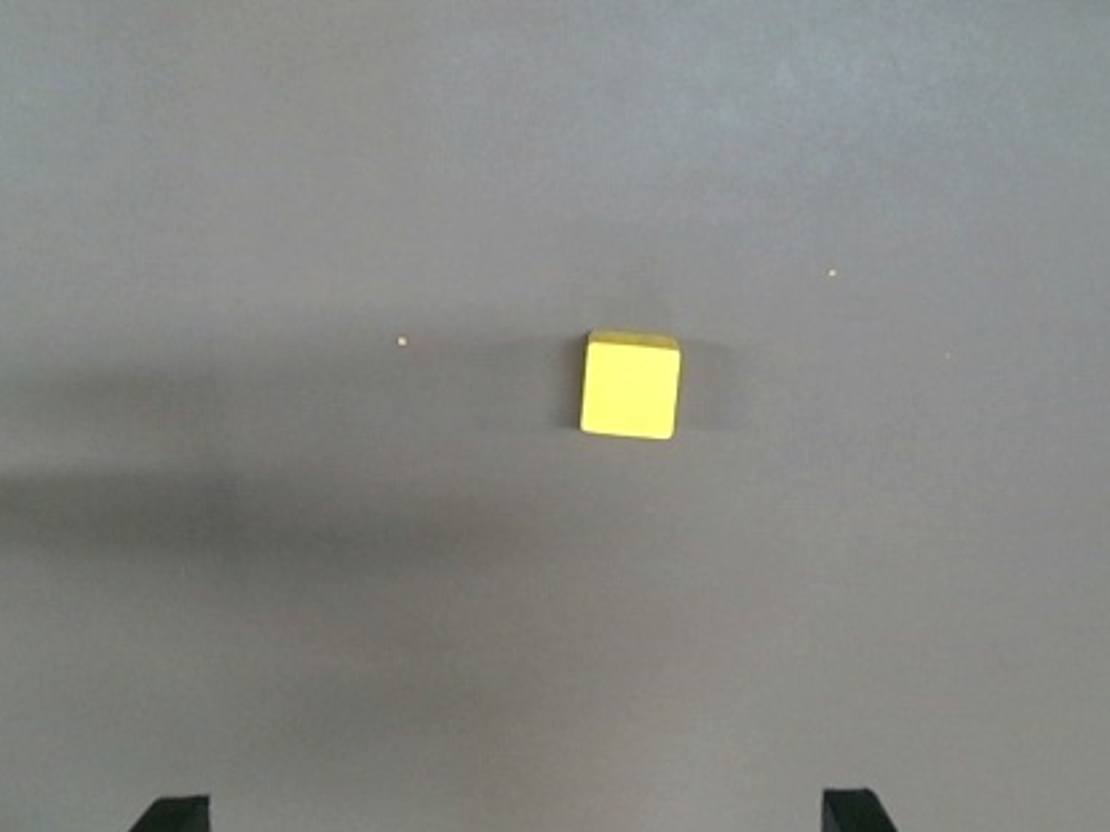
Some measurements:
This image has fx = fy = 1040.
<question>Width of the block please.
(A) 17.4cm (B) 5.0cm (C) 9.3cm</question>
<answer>B</answer>
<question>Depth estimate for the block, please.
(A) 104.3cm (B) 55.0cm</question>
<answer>B</answer>
